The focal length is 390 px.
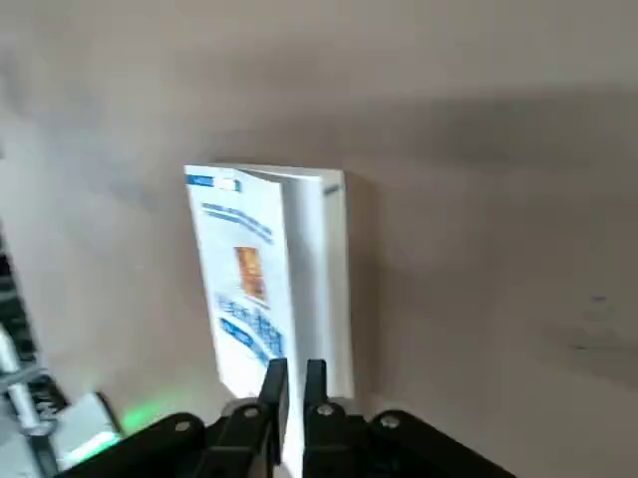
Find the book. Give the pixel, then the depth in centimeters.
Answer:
(264, 270), 28.5 centimeters

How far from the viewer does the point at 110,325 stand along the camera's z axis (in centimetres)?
70.0

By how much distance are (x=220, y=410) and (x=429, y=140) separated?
0.425 m

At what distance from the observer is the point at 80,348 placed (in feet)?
2.981

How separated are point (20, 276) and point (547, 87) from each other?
1.442 metres

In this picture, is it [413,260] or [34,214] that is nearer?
[413,260]

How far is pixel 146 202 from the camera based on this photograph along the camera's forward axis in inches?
18.44

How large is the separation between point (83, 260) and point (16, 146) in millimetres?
326

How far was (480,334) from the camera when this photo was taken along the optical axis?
227 millimetres

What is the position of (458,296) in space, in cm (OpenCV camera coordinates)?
(8.3, 3.3, 23.1)

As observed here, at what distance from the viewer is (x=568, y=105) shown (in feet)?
0.558

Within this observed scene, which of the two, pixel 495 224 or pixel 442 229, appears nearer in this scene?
pixel 495 224

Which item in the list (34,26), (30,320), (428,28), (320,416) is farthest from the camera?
(30,320)

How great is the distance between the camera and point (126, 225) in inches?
20.83

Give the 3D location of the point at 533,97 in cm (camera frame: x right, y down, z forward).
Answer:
(9.9, -6.7, 17.8)

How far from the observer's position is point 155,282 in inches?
20.31

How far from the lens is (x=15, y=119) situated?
75.3 centimetres

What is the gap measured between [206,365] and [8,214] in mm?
944
